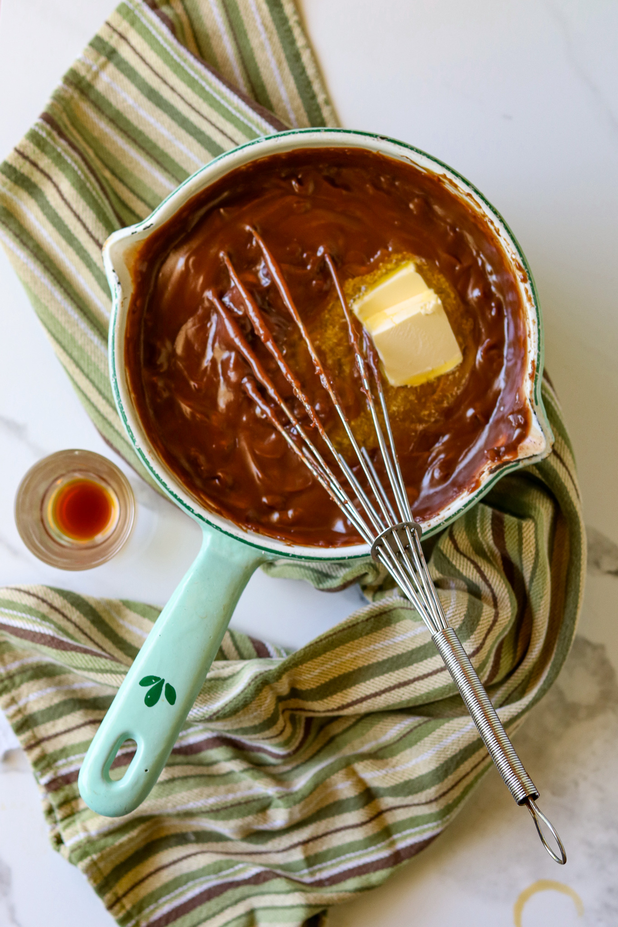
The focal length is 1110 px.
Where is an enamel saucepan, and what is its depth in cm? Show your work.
Pixel: (227, 542)
Opposite edges: (102, 810), (394, 143)
Span in pixels = √((394 − 102)² + (810 − 143)²) = 728 px
True span ≈ 29.6 cm
Distance = focal length × true span / span in pixels = 1110 × 29.6 / 728 = 45.1 cm
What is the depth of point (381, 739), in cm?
53.9
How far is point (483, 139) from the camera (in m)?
0.54
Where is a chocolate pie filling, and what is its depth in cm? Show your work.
Pixel: (361, 251)
Opposite edges: (125, 354), (523, 318)
Span in pixels = √((523 − 125)² + (354 − 318)²) = 400 px
True span ≈ 17.2 cm
Distance = focal length × true span / span in pixels = 1110 × 17.2 / 400 = 47.7 cm
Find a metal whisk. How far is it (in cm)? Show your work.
Pixel: (373, 514)
Opposite edges: (248, 227), (563, 862)
Span in pixels = √((563 − 248)² + (862 − 227)²) = 709 px
True span ≈ 28.2 cm
Distance = focal length × true span / span in pixels = 1110 × 28.2 / 709 = 44.1 cm
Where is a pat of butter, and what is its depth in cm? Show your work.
Pixel: (408, 328)
Opposite edges: (385, 278), (433, 378)
Span in pixels = √((433 − 385)² + (378 − 278)²) = 111 px
True span ≈ 4.7 cm
Distance = focal length × true span / span in pixels = 1110 × 4.7 / 111 = 47.0 cm
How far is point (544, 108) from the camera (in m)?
0.54
